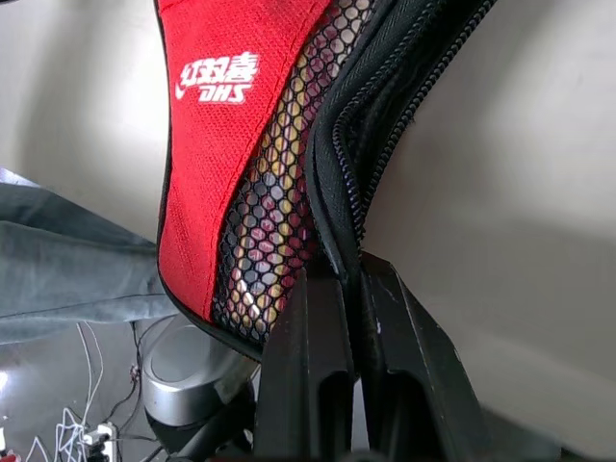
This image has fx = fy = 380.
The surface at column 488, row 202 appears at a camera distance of four inches.
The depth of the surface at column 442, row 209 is five inches.
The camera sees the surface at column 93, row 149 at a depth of nine inches.
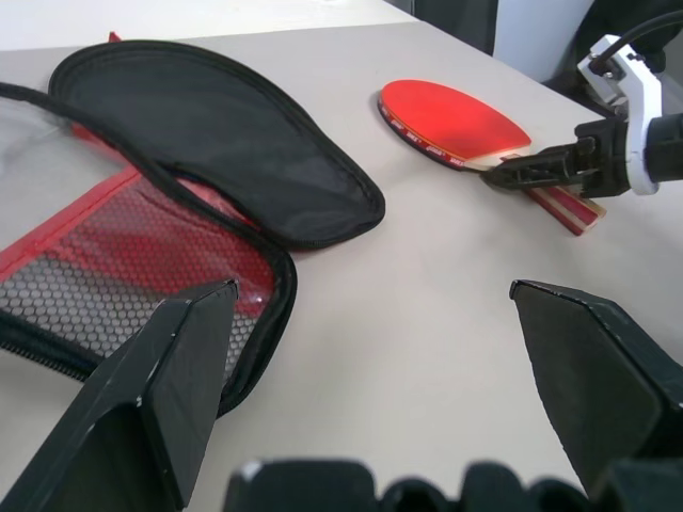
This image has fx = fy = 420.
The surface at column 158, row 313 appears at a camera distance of three inches.
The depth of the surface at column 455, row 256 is twelve inches.
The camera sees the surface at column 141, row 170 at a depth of nine inches.
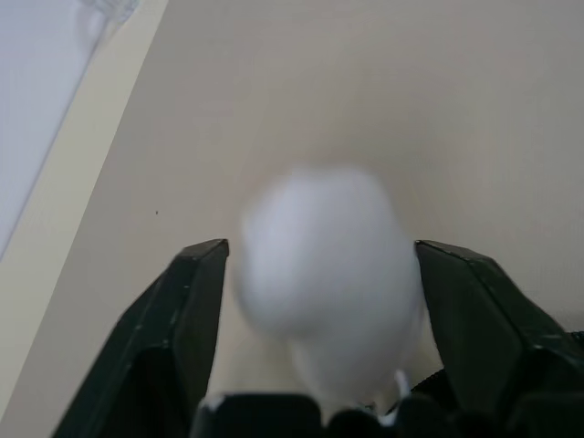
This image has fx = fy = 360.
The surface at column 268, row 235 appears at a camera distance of three inches.
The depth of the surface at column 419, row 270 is three inches.
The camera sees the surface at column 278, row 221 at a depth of four inches.
